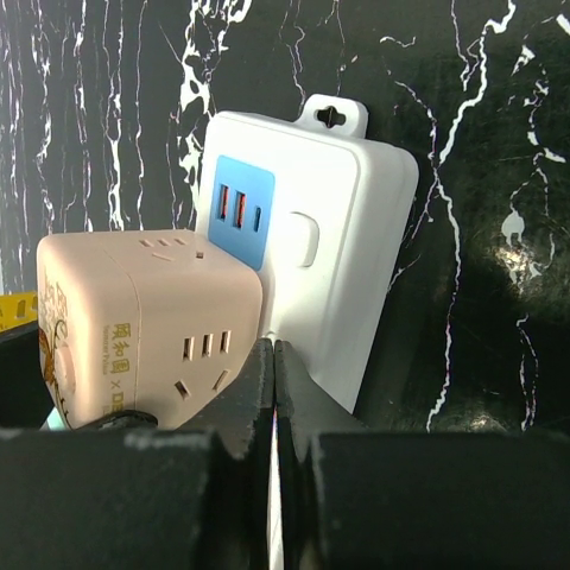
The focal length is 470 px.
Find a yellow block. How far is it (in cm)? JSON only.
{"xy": [7, 311], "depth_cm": 41.3}
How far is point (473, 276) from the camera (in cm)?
13.3
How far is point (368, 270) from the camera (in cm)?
14.2
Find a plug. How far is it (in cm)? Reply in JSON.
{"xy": [150, 314], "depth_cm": 12.8}
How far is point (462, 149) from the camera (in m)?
0.131
